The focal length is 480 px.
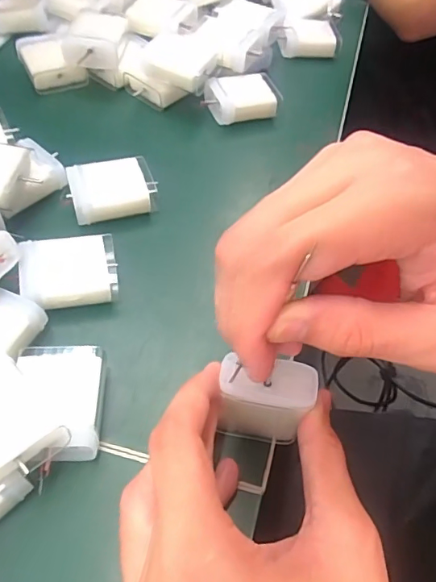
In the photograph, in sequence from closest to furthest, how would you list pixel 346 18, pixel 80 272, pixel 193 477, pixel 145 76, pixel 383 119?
pixel 193 477 < pixel 80 272 < pixel 145 76 < pixel 346 18 < pixel 383 119

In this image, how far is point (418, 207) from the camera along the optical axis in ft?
0.456

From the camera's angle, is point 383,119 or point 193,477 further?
point 383,119

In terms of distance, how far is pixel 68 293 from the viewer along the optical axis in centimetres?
26.0

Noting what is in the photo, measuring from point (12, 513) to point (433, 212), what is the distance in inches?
7.93

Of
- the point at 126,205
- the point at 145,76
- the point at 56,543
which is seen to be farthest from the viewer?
the point at 145,76

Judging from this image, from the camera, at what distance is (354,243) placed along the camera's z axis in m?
0.142

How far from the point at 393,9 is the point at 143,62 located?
28.2 cm

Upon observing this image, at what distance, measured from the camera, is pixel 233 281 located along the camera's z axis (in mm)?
153

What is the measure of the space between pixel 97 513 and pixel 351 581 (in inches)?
4.44

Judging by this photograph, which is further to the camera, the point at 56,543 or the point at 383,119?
the point at 383,119

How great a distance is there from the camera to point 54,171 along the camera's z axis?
31.4cm

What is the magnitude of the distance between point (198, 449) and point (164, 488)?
0.018 meters

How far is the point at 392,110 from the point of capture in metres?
0.714

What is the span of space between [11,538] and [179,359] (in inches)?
4.35

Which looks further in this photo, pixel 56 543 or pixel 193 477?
pixel 56 543

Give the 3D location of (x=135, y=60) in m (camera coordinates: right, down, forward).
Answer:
(-0.063, -0.176, 0.380)

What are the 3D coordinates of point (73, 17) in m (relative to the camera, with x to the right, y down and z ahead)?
(-0.120, -0.227, 0.415)

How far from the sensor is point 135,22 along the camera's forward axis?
405mm

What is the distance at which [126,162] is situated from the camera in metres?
0.323

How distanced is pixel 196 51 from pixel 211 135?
6.7 cm

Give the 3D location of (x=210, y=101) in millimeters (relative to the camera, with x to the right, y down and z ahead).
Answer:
(-5, -146, 380)

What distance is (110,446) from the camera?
0.737ft
